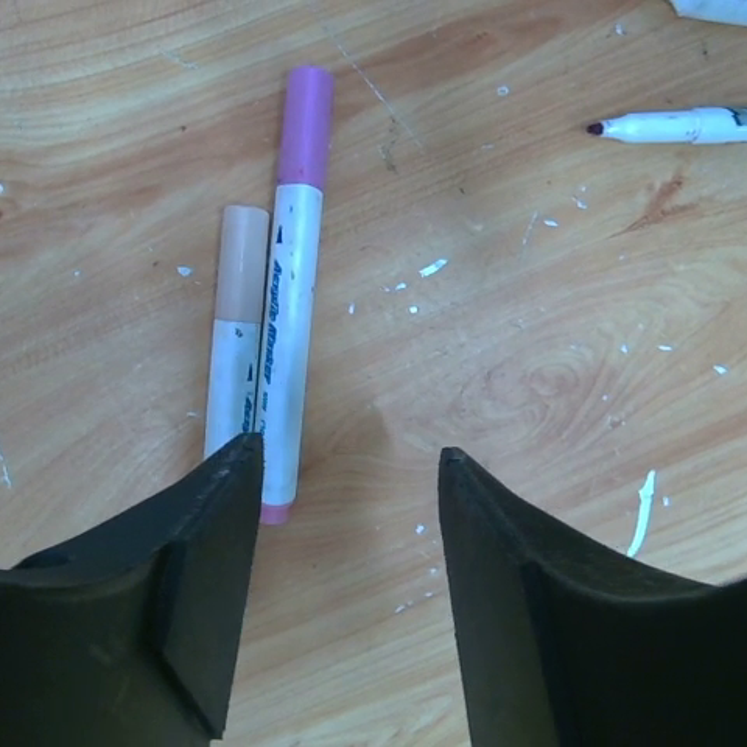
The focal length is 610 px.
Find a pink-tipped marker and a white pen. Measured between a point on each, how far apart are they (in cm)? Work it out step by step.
Pink-tipped marker: at (302, 171), depth ≈ 15.8 cm
White pen: at (234, 377), depth ≈ 16.4 cm
Difference across the image ≈ 5.7 cm
Depth difference = 16.4 − 15.8 = 0.6 cm
Distance = √(difference across the image² + depth difference²) = √(5.7² + 0.6²) = 5.7 cm
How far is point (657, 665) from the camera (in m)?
0.048
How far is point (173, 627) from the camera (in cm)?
7.8
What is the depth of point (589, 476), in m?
0.192
